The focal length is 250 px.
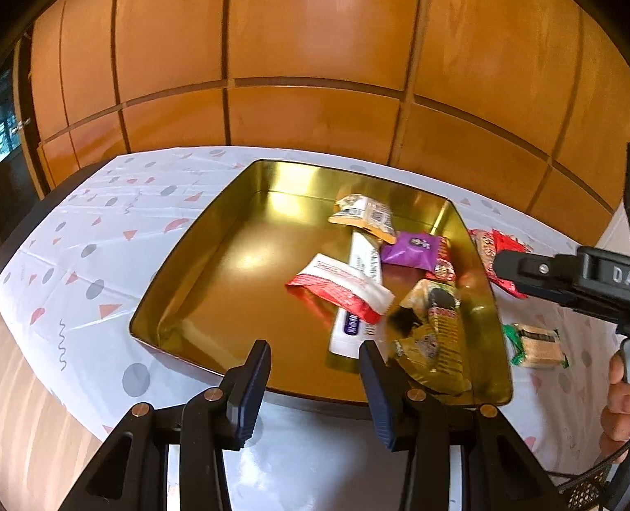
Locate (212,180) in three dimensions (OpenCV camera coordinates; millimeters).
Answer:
(-175, -132, 396)

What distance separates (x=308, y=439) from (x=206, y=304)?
144 millimetres

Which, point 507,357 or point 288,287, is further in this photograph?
point 288,287

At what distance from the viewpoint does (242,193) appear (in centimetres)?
30.5

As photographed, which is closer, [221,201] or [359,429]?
[359,429]

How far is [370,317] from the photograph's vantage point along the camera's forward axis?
0.624 ft

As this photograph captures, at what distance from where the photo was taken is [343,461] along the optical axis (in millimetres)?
131

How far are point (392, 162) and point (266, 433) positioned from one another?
1.772 ft

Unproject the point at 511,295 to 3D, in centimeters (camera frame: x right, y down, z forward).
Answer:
(26.6, 4.6, 26.3)

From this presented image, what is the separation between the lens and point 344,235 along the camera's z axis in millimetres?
302

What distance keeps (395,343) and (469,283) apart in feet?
0.380

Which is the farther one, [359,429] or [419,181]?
[419,181]

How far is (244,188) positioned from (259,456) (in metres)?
0.293

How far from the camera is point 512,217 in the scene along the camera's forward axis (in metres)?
0.428

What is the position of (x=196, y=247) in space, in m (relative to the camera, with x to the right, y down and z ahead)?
(-0.114, -0.009, 0.225)

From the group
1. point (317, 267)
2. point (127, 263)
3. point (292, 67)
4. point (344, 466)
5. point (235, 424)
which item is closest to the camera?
point (235, 424)

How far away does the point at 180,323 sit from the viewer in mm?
193

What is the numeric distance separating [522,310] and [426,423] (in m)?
0.309

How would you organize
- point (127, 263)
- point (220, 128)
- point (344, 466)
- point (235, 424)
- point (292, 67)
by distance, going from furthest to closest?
point (220, 128) → point (292, 67) → point (127, 263) → point (344, 466) → point (235, 424)

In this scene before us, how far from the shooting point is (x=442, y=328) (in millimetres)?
177

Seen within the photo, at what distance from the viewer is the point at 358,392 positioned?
0.171 m

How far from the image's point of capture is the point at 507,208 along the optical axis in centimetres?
45.4

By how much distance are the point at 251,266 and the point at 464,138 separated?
1.629 feet
